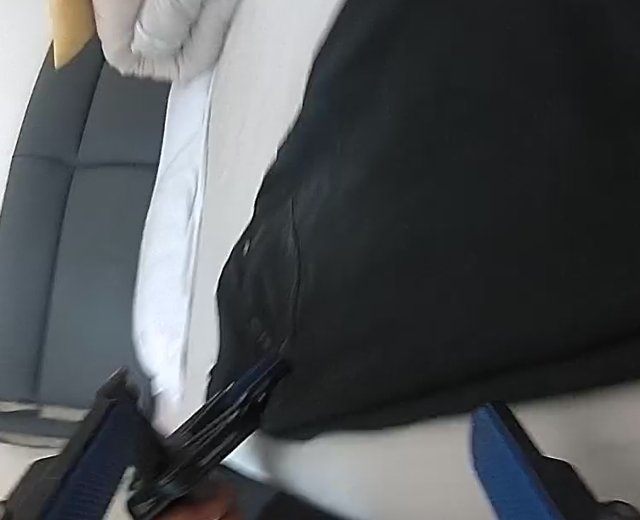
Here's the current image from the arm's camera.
Would you say the surface at (512, 445) sits under 0.5 ft away from the camera?
1: No 2: Yes
2

Compare the surface at (31, 415) with the surface at (45, 163): which one is closer to the camera?
1: the surface at (45, 163) 2: the surface at (31, 415)
2

From where the camera sits, does the surface at (84, 359) lie nearer than the surface at (172, 65)?
1: No 2: Yes
1

How much distance separates the camera from the surface at (557, 511)?
1: 0.5 ft 2: 0.2 ft 3: 0.9 ft
2

The surface at (84, 359) to the surface at (92, 279), how far?
1: 0.8 ft 2: 0.4 ft
1

How far into the scene is the surface at (92, 279), counting from the camera?
1: 5.1 ft 2: 1.4 ft 3: 2.7 ft 4: 9.6 ft
1

